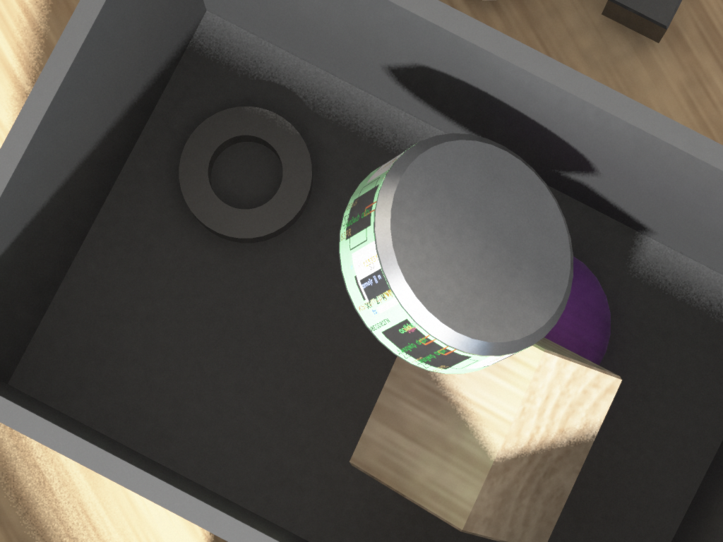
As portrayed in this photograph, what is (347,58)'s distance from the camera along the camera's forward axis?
1026 mm

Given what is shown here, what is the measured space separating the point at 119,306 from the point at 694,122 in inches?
10.33

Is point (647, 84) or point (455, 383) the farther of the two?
point (647, 84)

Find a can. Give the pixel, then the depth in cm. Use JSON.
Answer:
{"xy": [456, 254], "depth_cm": 89.9}

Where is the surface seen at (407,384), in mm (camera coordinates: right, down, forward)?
(18, 44, 969)

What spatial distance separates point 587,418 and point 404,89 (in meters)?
0.164

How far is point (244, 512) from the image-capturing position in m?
1.005

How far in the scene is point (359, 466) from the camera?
97.5cm

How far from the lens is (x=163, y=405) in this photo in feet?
3.524

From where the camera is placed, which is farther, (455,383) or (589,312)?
(589,312)

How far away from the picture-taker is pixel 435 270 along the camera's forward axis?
89.3cm

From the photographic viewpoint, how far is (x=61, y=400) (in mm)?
1074

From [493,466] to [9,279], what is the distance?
199 millimetres

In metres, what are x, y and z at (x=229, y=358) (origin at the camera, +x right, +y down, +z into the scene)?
(-0.057, 0.038, 1.076)

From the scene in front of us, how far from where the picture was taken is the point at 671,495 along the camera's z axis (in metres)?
1.070

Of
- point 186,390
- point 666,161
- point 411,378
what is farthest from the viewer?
point 186,390

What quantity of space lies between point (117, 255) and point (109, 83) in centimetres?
14.1

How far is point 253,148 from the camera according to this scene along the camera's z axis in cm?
108.5
